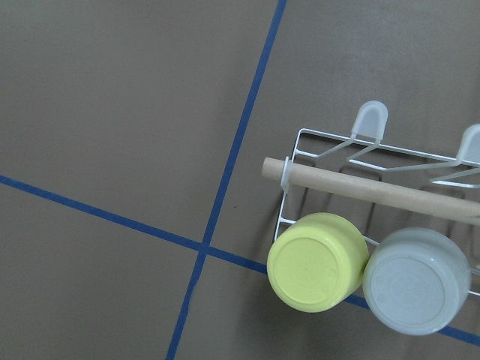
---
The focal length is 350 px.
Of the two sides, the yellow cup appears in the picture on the right.
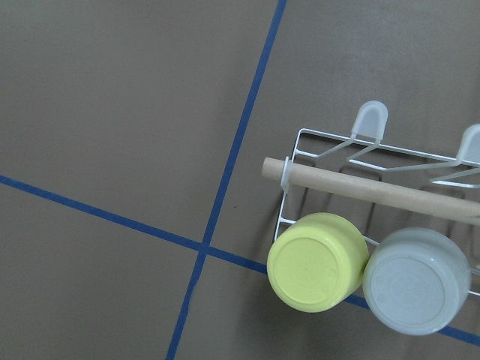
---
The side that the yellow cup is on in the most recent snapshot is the right.
